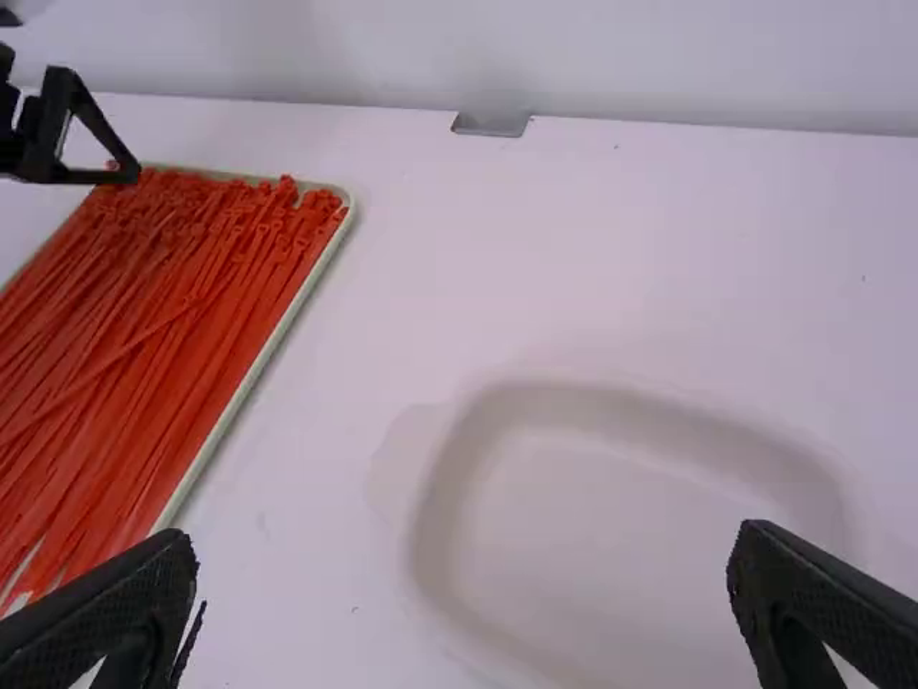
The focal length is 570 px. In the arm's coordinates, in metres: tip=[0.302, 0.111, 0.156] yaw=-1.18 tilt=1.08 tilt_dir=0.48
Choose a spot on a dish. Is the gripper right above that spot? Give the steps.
Dish: at (618, 504)
Going straight down, the gripper lands at: (536, 673)
Error right in the picture ≈ 0.048 m
Error up in the picture ≈ 0.073 m
Picture right, in the arm's axes = (cos(yaw), sin(yaw)) = (cos(-1.18), sin(-1.18)) = (0.381, -0.925)
Picture up, in the arm's axes = (-sin(yaw), cos(yaw)) = (0.925, 0.381)
Move = error right * picture right + error up * picture up = 0.048 * (0.381, -0.925) + 0.073 * (0.925, 0.381) = (0.086, -0.017) m
Target = tip + move = (0.302, 0.111) + (0.086, -0.017) = (0.388, 0.094) m
Distance to move = sqrt(0.086^2 + (-0.017)^2) = 0.088 m
Lined up (within 0.02 m)? 0.088 >= 0.02, so no
